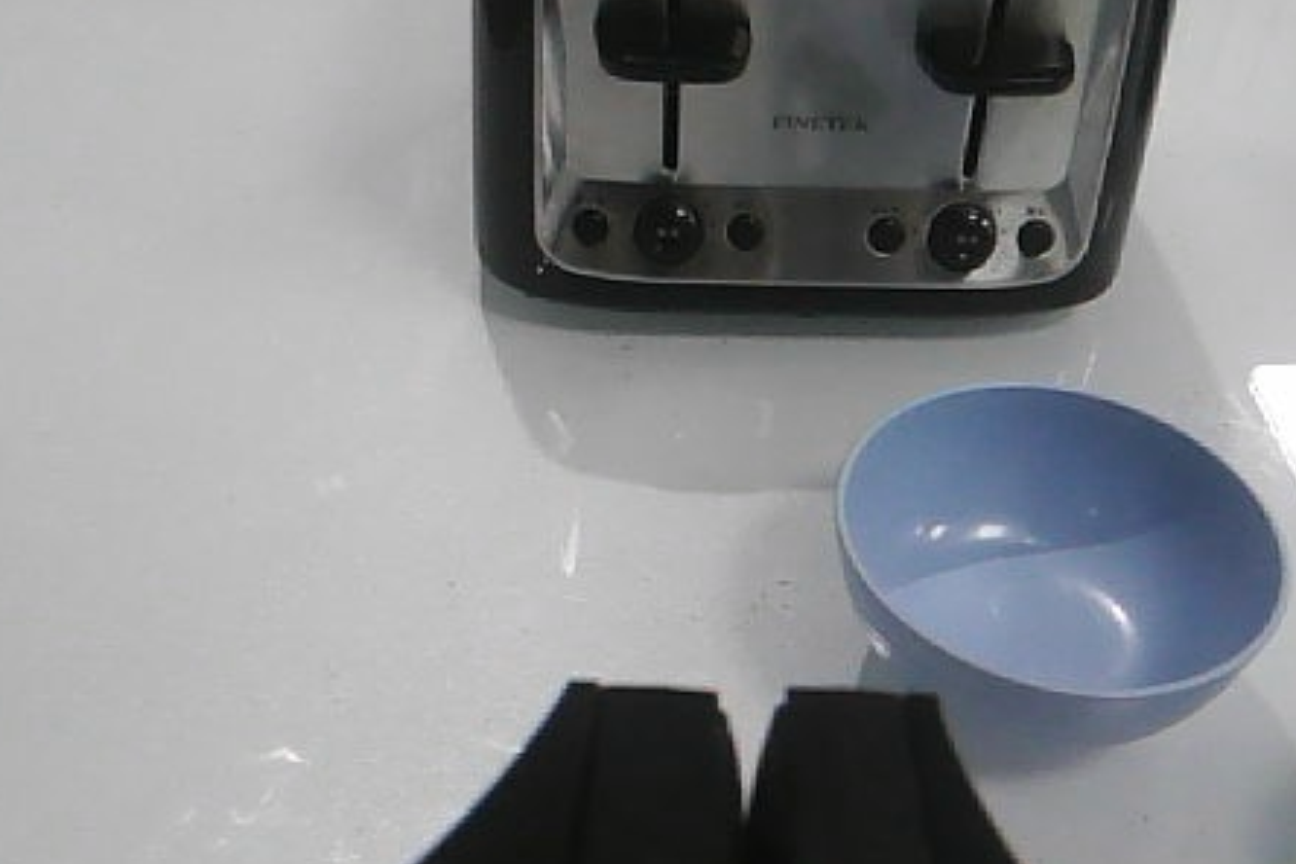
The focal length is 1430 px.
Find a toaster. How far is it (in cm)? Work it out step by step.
Position in the image: (792, 65)
Endpoints: (477, 71), (1157, 71)
Span in the image = 1157 - 477 = 680 px
True span ≈ 25.3 cm
Depth = focal length × true span / span in the image = 1430 × 25.3 / 680 = 53.2 cm
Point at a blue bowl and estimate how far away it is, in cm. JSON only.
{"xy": [1052, 553], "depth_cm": 48.9}
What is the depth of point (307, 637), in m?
0.453
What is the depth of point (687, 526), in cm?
50.2
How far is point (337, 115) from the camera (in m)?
0.706
